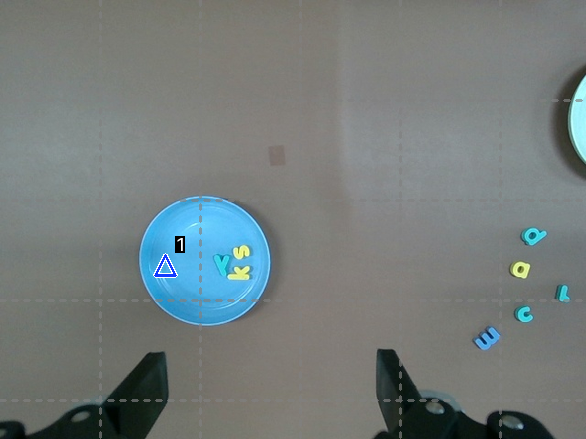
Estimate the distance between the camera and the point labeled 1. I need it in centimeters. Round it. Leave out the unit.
55

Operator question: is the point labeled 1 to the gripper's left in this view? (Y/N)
Y.

